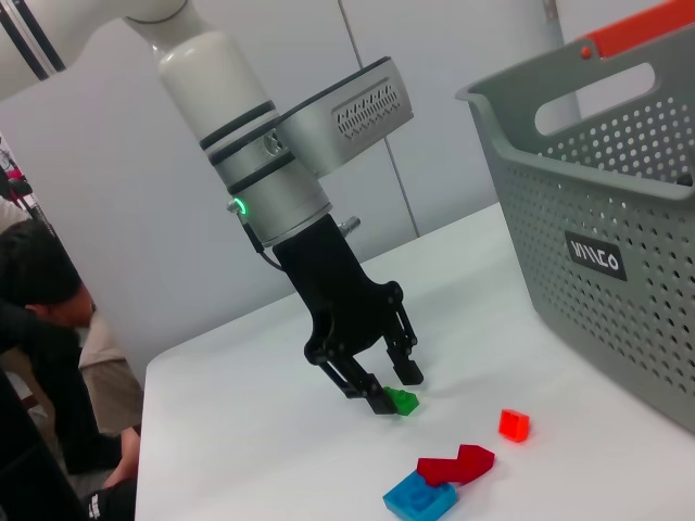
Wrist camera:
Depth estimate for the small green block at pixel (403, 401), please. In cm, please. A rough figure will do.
I'd say 50 centimetres.

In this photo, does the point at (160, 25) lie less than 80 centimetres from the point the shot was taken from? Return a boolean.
true

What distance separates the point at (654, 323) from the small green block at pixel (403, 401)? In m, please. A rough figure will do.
Somewhere around 0.20 metres.

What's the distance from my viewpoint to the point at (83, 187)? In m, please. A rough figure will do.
0.74 metres.

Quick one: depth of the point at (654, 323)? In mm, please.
359 millimetres from the camera.

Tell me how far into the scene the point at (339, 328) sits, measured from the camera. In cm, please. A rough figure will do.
It's about 46 centimetres away.

